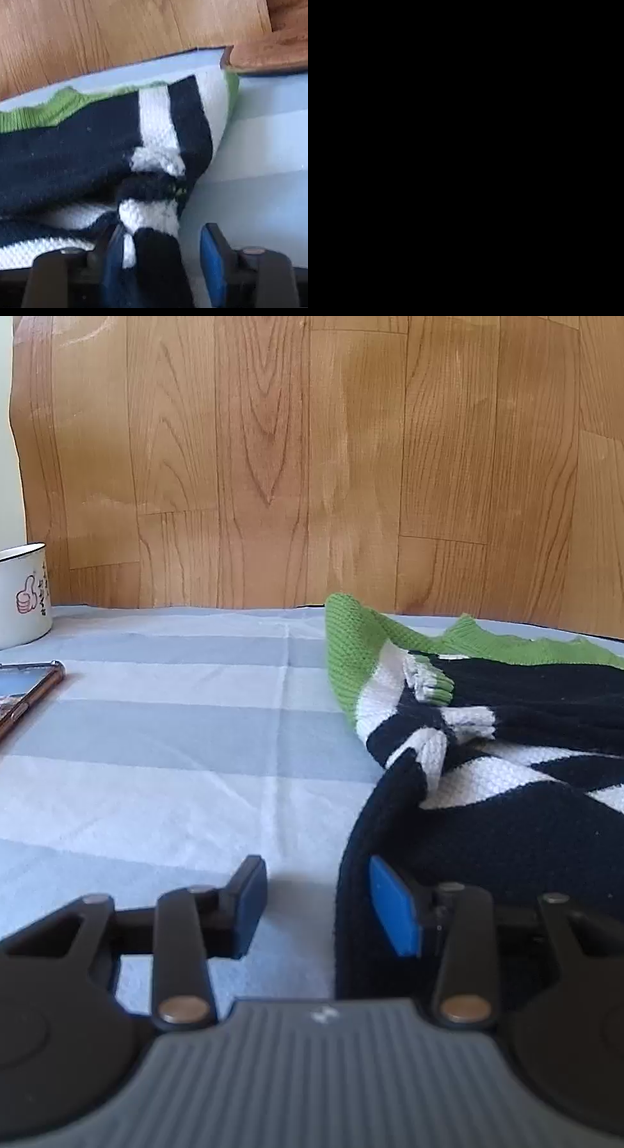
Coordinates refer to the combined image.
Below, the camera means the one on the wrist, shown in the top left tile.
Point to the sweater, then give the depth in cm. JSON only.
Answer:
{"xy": [4, 180], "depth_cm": 22.9}

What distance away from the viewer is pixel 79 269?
0.299 ft

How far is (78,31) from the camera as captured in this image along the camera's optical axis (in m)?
0.440

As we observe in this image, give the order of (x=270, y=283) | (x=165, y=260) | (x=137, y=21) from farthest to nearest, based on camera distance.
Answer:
(x=137, y=21) → (x=165, y=260) → (x=270, y=283)

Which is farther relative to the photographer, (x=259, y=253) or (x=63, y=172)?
(x=63, y=172)

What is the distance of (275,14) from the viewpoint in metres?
0.371

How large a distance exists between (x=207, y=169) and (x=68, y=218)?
0.075 metres

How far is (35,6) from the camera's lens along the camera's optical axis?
435 millimetres

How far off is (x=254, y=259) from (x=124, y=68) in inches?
14.04

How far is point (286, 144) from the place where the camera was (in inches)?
8.27

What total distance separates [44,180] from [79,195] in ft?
0.086

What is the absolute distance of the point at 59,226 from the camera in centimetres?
20.0

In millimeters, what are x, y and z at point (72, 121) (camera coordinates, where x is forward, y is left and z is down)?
(272, 56, -22)

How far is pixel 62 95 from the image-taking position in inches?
13.92

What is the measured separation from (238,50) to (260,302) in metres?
0.306

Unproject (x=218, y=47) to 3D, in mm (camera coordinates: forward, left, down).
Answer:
(395, -65, -108)

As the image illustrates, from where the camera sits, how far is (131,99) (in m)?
0.270

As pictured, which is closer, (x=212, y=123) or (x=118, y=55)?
(x=212, y=123)
